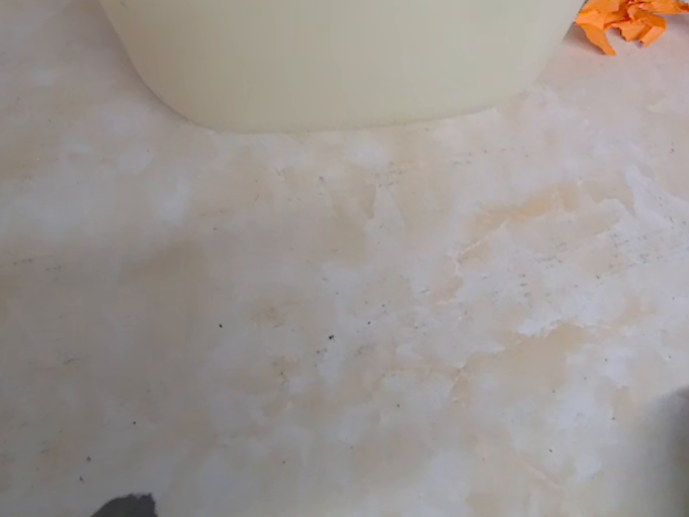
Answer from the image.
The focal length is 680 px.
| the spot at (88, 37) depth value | 0.30m. |
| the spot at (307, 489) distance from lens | 0.25m. |
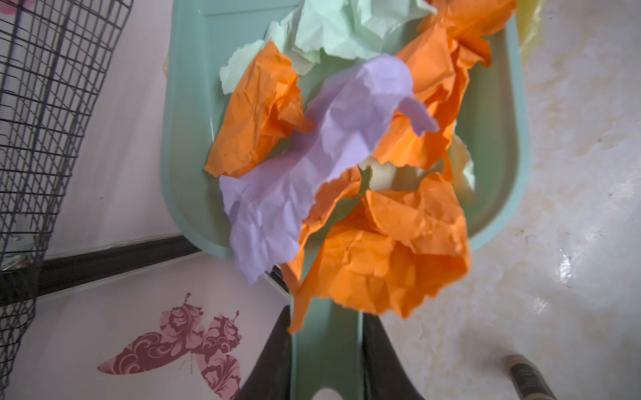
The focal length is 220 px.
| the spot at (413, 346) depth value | 0.37m. |
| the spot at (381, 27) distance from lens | 0.11m. |
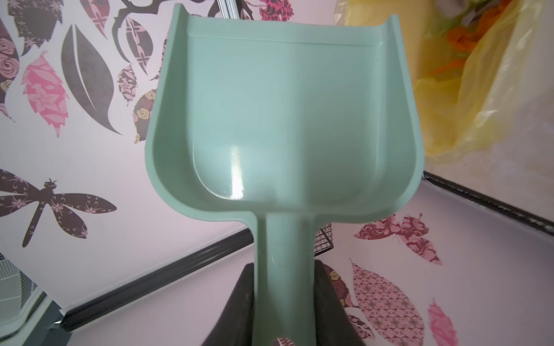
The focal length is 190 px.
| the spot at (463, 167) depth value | 0.45m. |
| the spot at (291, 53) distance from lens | 0.14m. |
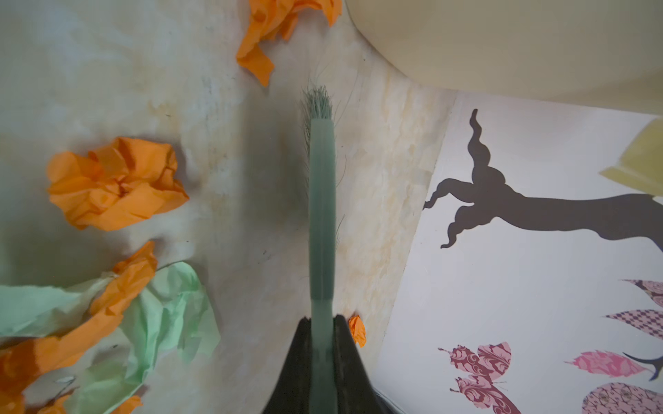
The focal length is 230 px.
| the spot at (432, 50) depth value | 0.16m. |
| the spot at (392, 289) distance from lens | 0.48m. |
